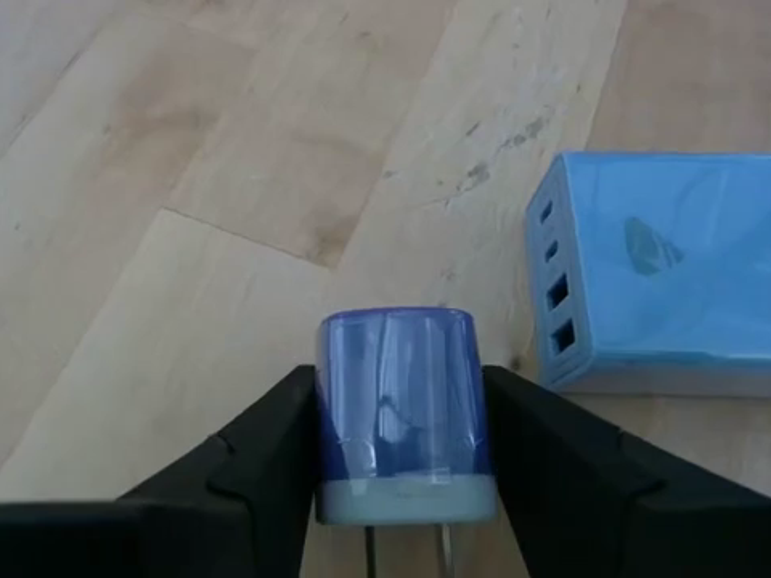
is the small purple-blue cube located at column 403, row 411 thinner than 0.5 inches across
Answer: No
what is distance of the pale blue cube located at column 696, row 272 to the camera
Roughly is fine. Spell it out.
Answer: Three inches
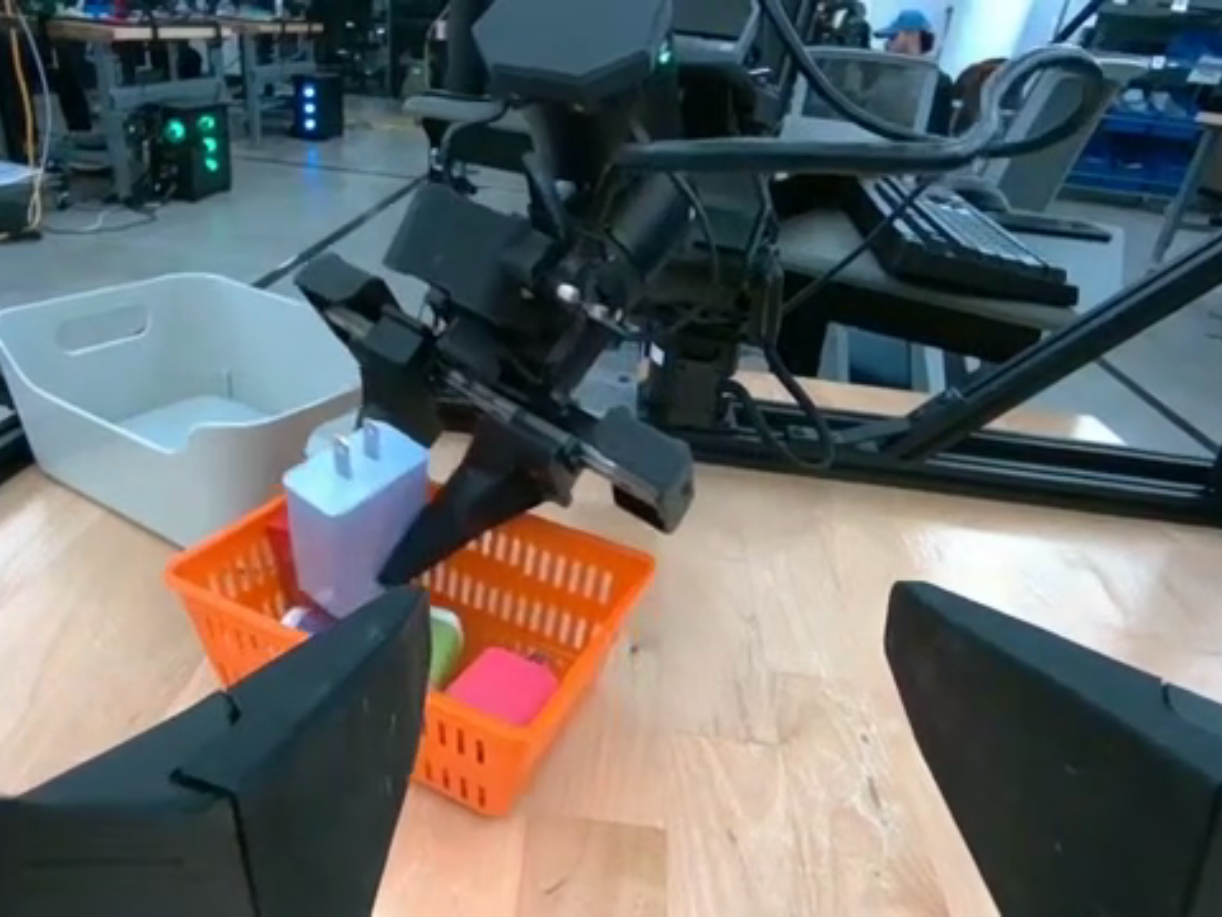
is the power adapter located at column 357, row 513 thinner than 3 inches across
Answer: Yes
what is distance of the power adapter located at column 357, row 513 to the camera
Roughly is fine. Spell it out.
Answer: Eleven inches
